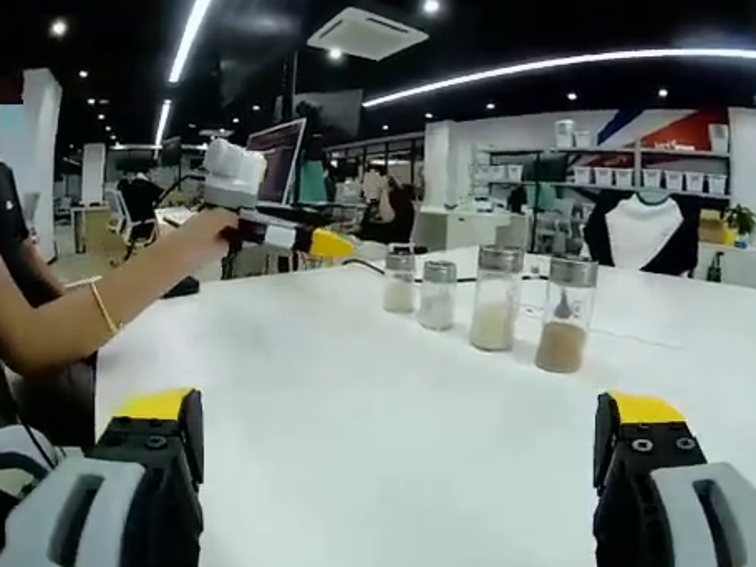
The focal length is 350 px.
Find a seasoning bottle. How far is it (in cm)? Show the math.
Pixel: (499, 264)
Opposite edges: (474, 296), (517, 301)
Apparent size = √((517 − 474)² + (301 − 296)²) = 43 px
Actual size ≈ 5.1 cm
Depth = focal length × actual size / apparent size = 350 × 5.1 / 43 = 41.5 cm
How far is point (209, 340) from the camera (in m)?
0.375
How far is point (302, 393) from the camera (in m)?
0.290
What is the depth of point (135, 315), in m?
0.276
